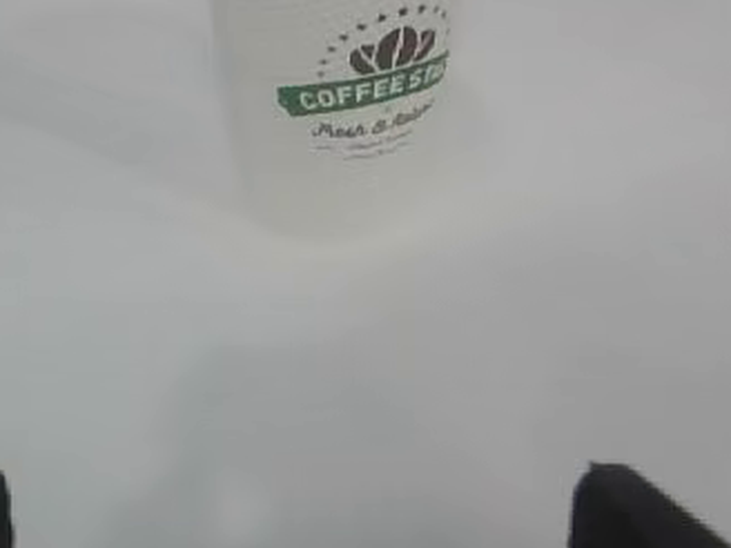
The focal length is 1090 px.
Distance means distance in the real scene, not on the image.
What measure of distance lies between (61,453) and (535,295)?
0.145 m

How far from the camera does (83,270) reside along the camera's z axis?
32.9 cm

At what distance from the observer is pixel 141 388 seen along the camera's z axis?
0.964 ft

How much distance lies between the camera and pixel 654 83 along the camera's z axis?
0.428 m

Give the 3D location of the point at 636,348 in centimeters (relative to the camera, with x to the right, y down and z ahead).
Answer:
(7.6, 2.1, 31.7)

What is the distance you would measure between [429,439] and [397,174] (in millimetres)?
88

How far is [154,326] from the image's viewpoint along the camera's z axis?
313mm

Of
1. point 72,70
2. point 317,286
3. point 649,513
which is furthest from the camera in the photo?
point 72,70

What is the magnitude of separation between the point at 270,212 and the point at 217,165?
4.2cm

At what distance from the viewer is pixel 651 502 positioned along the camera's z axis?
0.106m

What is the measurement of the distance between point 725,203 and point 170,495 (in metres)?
0.210

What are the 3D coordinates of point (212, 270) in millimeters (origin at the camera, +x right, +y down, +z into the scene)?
(-47, -1, 332)

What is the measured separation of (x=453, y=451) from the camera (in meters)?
0.284

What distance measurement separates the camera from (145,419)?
28.6 cm

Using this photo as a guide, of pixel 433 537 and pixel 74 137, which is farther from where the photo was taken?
pixel 74 137

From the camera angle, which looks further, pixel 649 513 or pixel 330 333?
pixel 330 333

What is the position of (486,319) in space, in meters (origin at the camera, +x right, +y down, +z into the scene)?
(0.035, 0.013, 0.323)

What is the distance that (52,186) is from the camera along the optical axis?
1.183 ft

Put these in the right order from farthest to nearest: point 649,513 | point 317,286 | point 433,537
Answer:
point 317,286 > point 433,537 > point 649,513

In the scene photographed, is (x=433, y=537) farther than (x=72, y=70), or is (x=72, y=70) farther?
(x=72, y=70)

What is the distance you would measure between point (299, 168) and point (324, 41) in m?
0.048

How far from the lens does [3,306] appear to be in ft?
1.033

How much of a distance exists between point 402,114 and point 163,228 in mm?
87
